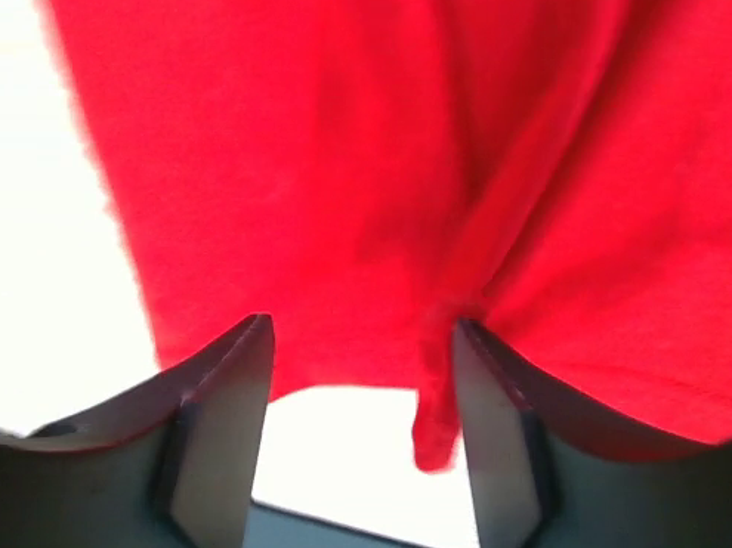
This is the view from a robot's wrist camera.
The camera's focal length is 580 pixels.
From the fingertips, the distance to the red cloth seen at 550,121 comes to 7 cm.
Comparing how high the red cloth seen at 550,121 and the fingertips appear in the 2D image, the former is higher.
